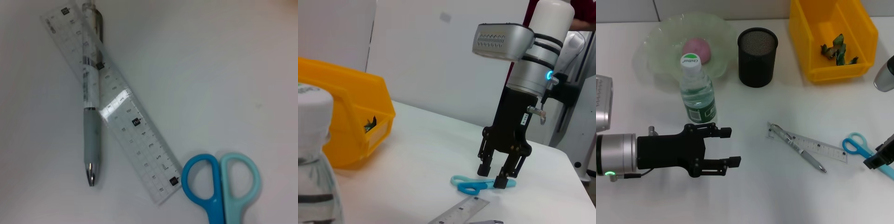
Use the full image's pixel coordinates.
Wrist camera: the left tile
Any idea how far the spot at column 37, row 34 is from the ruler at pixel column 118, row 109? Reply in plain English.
It's about 94 mm.
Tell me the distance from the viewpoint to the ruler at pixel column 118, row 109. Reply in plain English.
209 mm or so.
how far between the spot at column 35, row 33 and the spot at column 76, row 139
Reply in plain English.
I'd say 95 mm.
